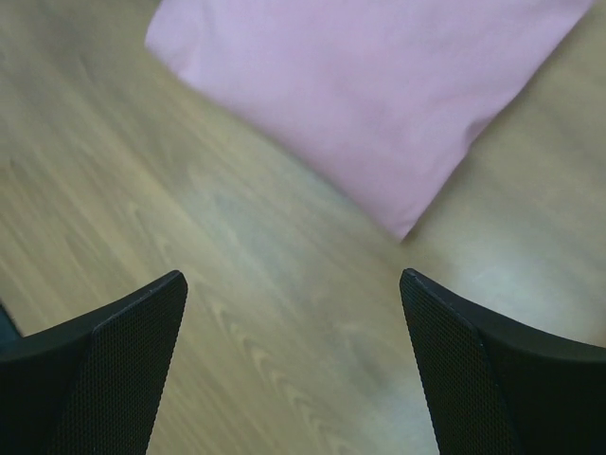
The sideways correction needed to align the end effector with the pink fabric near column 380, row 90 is 6.2 centimeters to the right.
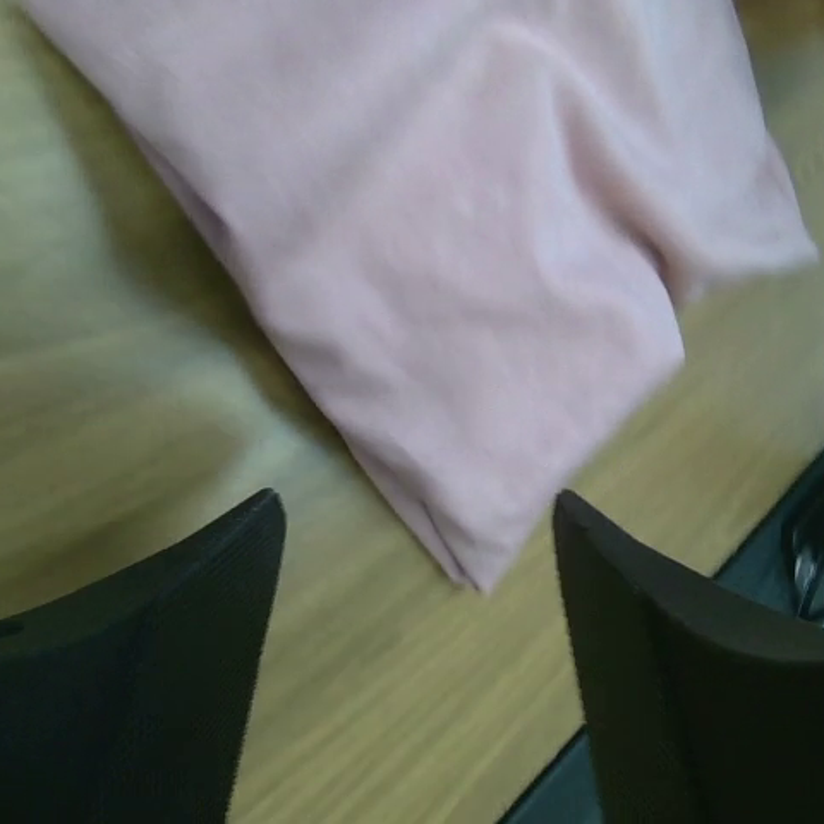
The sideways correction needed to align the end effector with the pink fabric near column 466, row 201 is 1.3 centimeters to the right.
